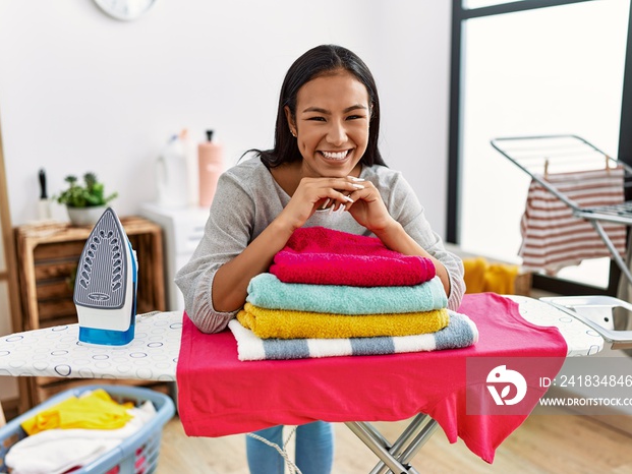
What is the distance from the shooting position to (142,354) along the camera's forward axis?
102 centimetres

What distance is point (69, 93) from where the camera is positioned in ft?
8.22

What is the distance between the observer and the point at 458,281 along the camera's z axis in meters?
1.20

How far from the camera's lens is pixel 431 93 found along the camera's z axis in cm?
326

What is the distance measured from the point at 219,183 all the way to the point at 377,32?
2.25m

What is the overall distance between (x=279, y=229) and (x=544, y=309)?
54 cm

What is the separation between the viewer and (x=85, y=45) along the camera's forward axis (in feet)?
8.22

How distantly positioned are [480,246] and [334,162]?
2214 mm

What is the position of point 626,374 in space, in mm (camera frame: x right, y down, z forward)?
(1166, 518, 2389)

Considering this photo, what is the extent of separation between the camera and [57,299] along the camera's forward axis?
2.49 meters

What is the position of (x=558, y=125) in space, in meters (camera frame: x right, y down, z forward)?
(1.05, -0.48, 2.75)

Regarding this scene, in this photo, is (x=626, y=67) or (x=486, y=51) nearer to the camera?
(x=626, y=67)

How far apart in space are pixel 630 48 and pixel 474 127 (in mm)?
900

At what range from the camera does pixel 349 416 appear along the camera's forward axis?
3.23ft

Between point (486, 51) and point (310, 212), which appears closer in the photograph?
point (310, 212)

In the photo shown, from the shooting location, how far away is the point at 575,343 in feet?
3.46

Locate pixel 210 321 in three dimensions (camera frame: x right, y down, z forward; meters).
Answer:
(-0.18, 0.15, 1.09)

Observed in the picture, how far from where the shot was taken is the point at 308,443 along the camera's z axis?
1520mm

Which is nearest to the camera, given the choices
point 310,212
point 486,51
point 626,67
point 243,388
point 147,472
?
point 243,388

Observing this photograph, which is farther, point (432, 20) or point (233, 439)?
point (432, 20)

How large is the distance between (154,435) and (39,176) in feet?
3.71

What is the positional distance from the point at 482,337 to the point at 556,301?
0.84 ft

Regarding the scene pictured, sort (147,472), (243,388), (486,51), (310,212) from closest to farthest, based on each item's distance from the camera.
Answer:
1. (243,388)
2. (310,212)
3. (147,472)
4. (486,51)
